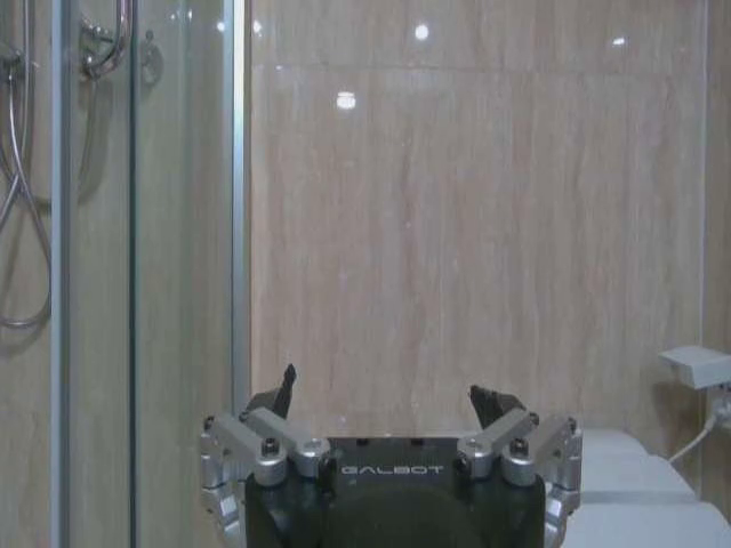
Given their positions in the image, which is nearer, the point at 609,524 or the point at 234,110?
the point at 609,524

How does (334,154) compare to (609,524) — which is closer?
(609,524)

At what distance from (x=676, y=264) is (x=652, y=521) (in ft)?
1.815

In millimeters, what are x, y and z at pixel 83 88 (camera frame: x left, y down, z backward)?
(283, -142, -368)

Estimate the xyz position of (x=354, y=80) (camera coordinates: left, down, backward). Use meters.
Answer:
(0.027, -0.328, -0.816)

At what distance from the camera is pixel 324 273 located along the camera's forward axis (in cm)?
78.2

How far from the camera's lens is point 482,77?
83.3 centimetres

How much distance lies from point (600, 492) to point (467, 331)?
333mm

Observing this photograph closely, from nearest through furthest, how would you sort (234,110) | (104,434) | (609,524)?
1. (104,434)
2. (609,524)
3. (234,110)

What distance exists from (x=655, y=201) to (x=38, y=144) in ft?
4.450

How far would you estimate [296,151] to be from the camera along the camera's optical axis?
31.38 inches

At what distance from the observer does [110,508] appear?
1.212ft

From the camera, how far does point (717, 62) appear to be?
2.700 feet

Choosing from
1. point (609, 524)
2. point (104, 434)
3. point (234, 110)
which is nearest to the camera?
point (104, 434)

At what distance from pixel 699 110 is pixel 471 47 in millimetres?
549

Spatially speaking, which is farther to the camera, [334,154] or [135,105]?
[334,154]

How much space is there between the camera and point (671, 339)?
2.710 feet

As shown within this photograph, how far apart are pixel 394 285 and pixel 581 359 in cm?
44.1

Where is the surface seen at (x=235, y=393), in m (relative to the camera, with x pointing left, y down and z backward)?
(0.260, 0.172, -0.733)

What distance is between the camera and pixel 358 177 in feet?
2.634

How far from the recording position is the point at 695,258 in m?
0.837

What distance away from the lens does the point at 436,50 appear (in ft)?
2.724

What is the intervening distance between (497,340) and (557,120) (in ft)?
1.330
